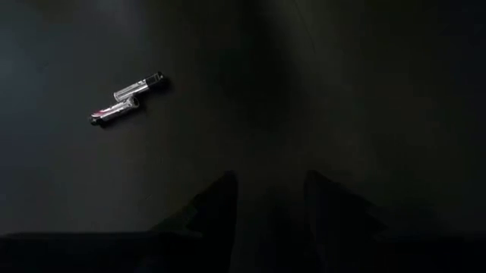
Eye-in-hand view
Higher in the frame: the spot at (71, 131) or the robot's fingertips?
The spot at (71, 131)
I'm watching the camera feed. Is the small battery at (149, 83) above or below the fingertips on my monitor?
Above
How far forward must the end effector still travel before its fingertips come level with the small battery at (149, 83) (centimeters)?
9.5 cm
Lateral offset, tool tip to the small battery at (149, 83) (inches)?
Left 3.3 in
